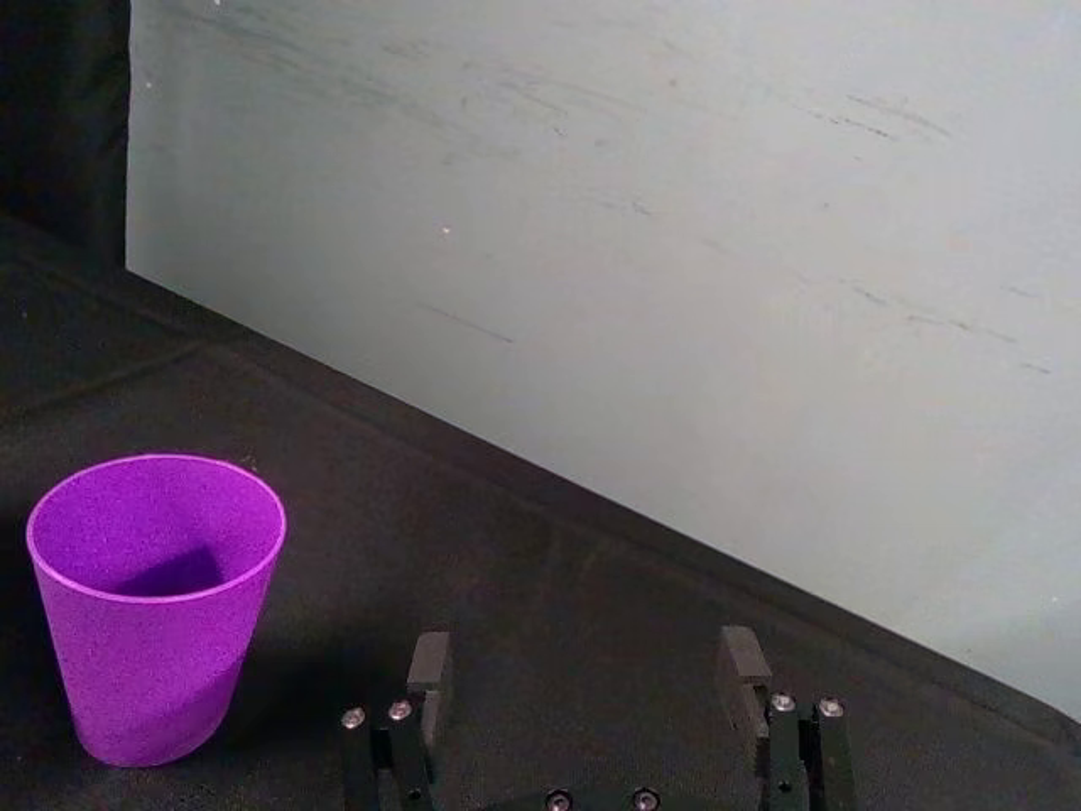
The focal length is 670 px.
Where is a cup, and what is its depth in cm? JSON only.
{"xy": [156, 548], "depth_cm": 21.6}
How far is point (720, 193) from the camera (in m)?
0.62
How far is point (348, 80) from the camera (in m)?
0.69
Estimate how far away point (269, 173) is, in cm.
76.3
